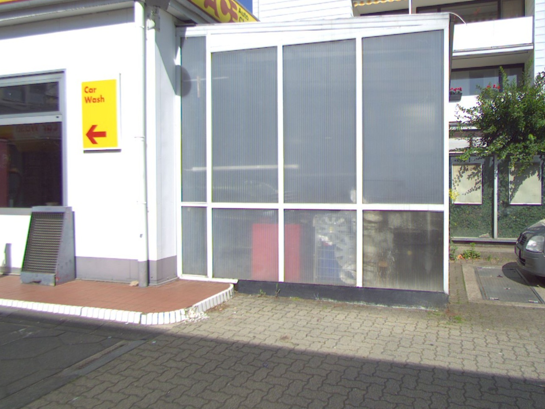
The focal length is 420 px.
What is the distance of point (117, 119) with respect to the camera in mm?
5826

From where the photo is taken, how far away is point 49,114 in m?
6.32

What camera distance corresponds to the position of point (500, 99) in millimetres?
8070

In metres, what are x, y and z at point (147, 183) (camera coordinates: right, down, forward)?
(-1.63, -0.27, 5.74)

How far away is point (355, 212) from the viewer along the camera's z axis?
5205 mm

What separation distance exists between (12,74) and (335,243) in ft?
17.3

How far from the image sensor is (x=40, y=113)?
6.34 m

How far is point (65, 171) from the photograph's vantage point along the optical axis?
6.25 m

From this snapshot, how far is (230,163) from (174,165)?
34.7 inches

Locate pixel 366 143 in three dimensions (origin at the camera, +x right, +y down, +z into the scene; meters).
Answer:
(1.17, -0.72, 5.05)

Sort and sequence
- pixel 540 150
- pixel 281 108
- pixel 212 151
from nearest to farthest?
pixel 281 108 → pixel 212 151 → pixel 540 150

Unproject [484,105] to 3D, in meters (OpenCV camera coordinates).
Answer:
(4.30, -1.93, 8.03)

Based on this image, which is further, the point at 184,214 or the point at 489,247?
the point at 489,247

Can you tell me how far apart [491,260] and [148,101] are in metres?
6.75

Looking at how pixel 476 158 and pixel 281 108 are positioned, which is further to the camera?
pixel 476 158

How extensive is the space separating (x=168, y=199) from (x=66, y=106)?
6.25 feet

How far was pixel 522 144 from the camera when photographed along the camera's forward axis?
7.97 meters

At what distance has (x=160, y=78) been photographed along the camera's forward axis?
5714 millimetres

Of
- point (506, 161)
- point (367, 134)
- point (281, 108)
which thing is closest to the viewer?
point (367, 134)

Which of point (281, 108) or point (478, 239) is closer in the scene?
point (281, 108)

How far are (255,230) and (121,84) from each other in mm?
2591

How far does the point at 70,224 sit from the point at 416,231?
466cm

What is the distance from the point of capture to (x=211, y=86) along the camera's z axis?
5792mm
